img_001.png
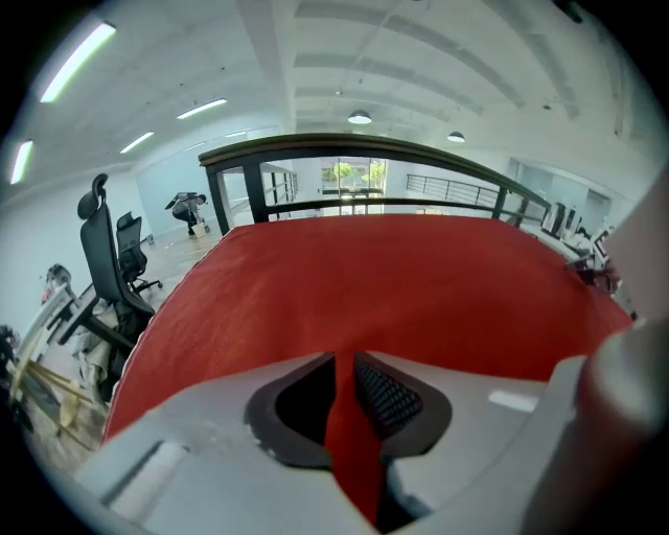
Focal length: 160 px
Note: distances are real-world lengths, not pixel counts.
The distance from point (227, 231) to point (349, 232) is 19.2 inches.
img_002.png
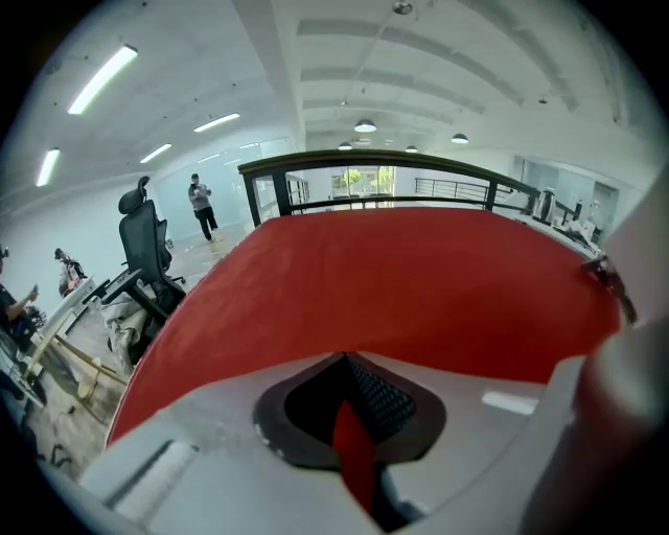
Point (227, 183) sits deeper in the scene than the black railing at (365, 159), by 129.1 inches.
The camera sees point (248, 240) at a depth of 16.2 inches.
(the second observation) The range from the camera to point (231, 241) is 115.0 inches.
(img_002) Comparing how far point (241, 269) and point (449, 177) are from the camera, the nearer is point (241, 269).
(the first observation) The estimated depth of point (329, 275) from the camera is 8.7 inches.
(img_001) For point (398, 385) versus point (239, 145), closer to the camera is point (398, 385).
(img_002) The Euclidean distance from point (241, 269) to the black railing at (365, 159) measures 27.8 inches.
